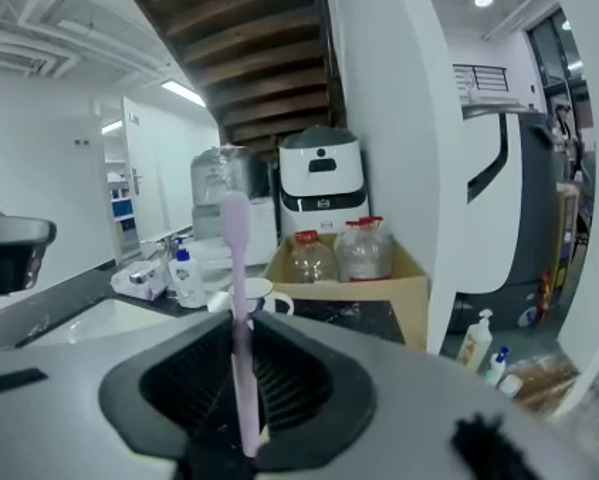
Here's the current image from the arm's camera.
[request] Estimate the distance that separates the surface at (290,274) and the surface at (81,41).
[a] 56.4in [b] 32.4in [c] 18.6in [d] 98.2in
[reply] [d]
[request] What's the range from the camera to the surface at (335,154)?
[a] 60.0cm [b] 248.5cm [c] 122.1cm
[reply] [c]
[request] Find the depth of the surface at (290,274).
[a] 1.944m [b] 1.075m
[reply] [b]
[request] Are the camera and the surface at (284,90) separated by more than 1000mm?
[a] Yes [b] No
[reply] [a]
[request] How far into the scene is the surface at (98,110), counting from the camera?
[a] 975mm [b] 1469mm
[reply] [b]
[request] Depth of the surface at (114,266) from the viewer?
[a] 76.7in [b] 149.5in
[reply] [a]
